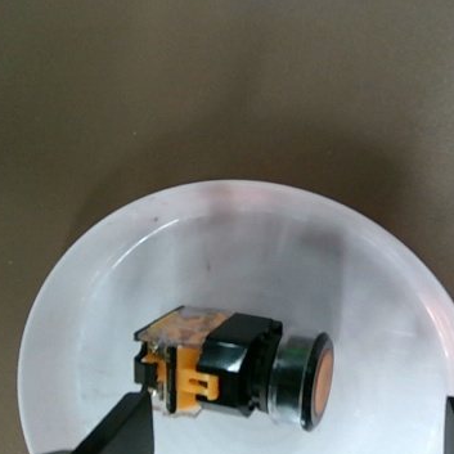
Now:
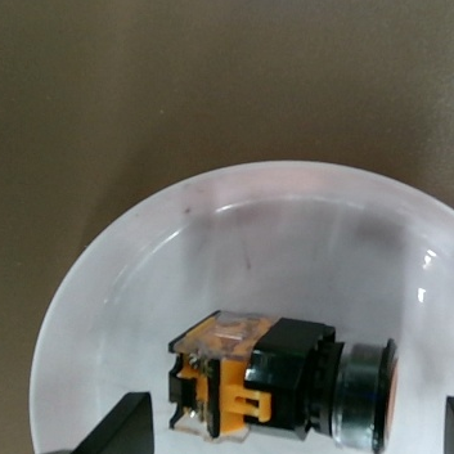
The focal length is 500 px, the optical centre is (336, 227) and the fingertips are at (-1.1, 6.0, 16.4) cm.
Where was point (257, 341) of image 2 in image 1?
[210, 332]
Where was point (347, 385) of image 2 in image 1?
[281, 370]
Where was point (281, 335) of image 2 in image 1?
[232, 327]
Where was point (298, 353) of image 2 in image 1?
[242, 342]
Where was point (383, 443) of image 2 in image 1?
[311, 419]
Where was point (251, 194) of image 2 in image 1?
[211, 207]
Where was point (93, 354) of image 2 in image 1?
[73, 342]
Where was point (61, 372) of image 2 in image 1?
[45, 358]
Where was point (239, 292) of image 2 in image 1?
[200, 290]
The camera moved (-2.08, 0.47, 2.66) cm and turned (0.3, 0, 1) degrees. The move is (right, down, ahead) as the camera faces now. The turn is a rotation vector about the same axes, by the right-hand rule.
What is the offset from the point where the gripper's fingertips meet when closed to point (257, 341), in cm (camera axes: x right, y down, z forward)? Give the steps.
Match in image 1: (210, 332)
Lens distortion: small
With the camera's turn undone = (210, 332) rotated by (-0.3, 0, -1) degrees = (212, 337)
Shift in x = 212 - 257 = -45 px
Pixels from centre = 212 - 336 = -124 px
Depth = (focal length * move right - pixels from centre * move ahead) / shift = (500 * (-2.08) - (-124) * 2.66) / (-45) = (-1040 - (-329.84)) / (-45) = -710.16 / (-45) = 15.8 cm
Right of the camera = (x - centre x) * depth / focal length = (257 - 336) * 15.8 / 500 = -2.5 cm
Down from the camera = (y - centre y) * depth / focal length = (341 - 227) * 15.8 / 500 = 3.6 cm
Offset = (right, down, depth) - fingertips = (-2.5, 3.6, 15.8) - (-1.1, 6.0, 16.4) = (-1.4, -2.4, -0.6) cm
Is that point where the fingertips would close? no
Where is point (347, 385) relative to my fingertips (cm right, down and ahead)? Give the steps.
Match in image 1: (281, 370)
Lens distortion: small
With the camera's turn undone = (281, 370) rotated by (-0.3, 0, -1) degrees = (283, 374)
Shift in x = 283 - 347 = -64 px
Pixels from centre = 283 - 336 = -53 px
Depth = (focal length * move right - pixels from centre * move ahead) / shift = (500 * (-2.08) - (-53) * 2.66) / (-64) = (-1040 - (-140.98)) / (-64) = -899.02 / (-64) = 14.0 cm
Right of the camera = (x - centre x) * depth / focal length = (347 - 336) * 14.0 / 500 = 0.3 cm
Down from the camera = (y - centre y) * depth / focal length = (385 - 227) * 14.0 / 500 = 4.4 cm
Offset = (right, down, depth) - fingertips = (0.3, 4.4, 14.0) - (-1.1, 6.0, 16.4) = (1.4, -1.6, -2.4) cm
Is that point where the fingertips would close? maybe
